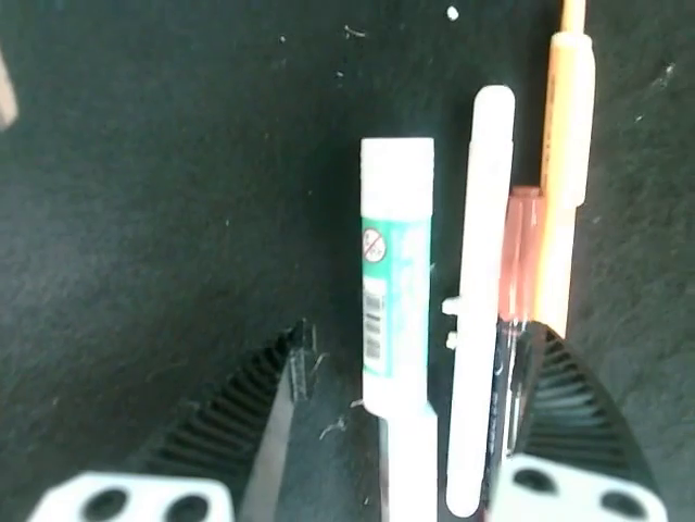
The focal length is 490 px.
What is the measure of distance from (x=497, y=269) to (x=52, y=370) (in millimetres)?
145

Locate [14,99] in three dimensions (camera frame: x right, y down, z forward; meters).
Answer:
(-0.096, -0.045, 0.136)

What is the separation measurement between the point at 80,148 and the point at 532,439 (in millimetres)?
139

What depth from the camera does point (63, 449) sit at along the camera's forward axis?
0.161m

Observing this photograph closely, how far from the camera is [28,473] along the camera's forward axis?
0.527 ft

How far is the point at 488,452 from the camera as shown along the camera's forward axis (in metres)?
0.176

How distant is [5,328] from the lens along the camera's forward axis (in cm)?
14.9

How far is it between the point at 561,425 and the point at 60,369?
0.146 m

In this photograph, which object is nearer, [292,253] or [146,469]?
[146,469]

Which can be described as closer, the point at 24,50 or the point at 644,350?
the point at 24,50

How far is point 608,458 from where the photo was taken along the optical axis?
8.2 centimetres

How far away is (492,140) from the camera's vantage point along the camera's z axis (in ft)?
0.495

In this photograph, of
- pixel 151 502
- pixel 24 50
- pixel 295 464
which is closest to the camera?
pixel 151 502

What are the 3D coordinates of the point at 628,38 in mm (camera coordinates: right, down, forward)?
(85, -71, 156)

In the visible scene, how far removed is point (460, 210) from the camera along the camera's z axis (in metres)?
0.161

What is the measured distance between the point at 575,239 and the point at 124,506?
0.152 m

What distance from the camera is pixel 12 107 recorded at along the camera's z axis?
0.136 metres

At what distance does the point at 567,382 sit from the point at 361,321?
0.248ft

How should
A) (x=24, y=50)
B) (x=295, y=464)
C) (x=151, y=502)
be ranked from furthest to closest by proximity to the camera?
1. (x=295, y=464)
2. (x=24, y=50)
3. (x=151, y=502)

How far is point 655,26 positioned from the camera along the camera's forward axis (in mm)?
156

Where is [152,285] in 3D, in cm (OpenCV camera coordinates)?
(-6.4, 0.7, 15.3)

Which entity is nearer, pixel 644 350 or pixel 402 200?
pixel 402 200

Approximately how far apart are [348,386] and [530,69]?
12.0 centimetres
